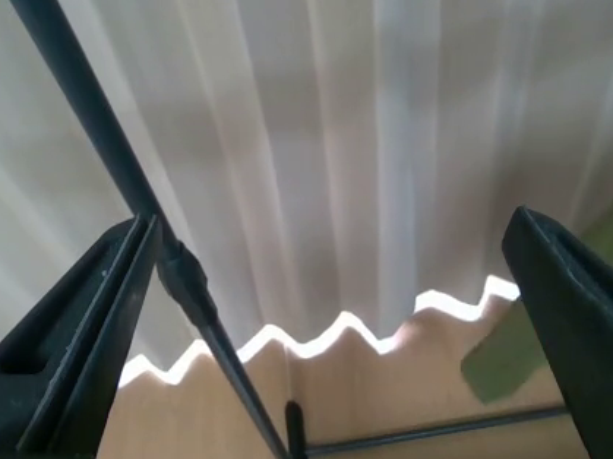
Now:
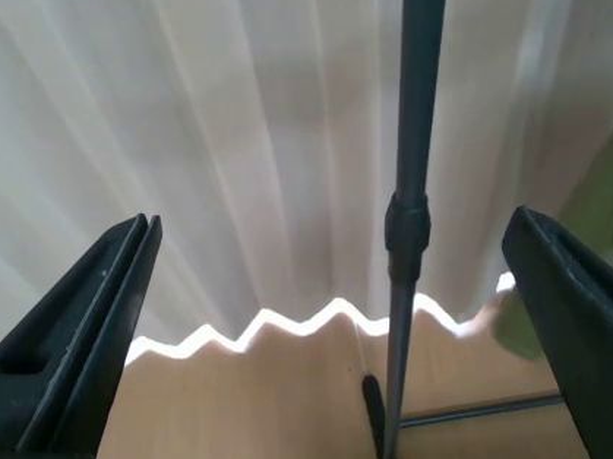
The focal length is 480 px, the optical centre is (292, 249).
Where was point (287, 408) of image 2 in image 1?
[212, 434]
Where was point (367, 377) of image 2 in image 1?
[290, 403]
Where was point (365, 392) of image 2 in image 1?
[287, 419]
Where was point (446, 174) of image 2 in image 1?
[347, 206]
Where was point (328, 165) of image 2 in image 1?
[228, 199]
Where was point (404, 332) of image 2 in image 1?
[244, 372]
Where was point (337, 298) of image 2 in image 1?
[263, 324]
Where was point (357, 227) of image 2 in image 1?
[269, 256]
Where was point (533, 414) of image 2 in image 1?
[449, 440]
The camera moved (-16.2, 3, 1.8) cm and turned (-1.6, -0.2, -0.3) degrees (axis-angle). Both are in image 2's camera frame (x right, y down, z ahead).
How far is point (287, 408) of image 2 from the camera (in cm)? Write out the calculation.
Same point in image 1: (212, 434)
Lens distortion: small
With the camera's turn undone = (212, 434) rotated by (1.6, 0.2, 0.3) degrees = (214, 418)
Disparity in x = 214 − 287 = -73 px
Pixels from centre = 214 − 292 = -78 px
Depth = (focal length × move right − pixels from centre × move ahead) / disparity = (480 × (-16.2) − (-78) × 1.8) / (-73) = (-7776 − (-140.4)) / (-73) = -7635.6 / (-73) = 104.6 cm
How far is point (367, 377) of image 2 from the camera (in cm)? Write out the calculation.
Same point in image 1: (290, 403)
Lens distortion: small
With the camera's turn undone = (290, 403) rotated by (1.6, 0.2, 0.3) degrees = (291, 388)
Disparity in x = 291 − 367 = -76 px
Pixels from centre = 291 − 292 = -1 px
Depth = (focal length × move right − pixels from centre × move ahead) / disparity = (480 × (-16.2) − (-1) × 1.8) / (-76) = (-7776 − (-1.8)) / (-76) = -7774.2 / (-76) = 102.3 cm
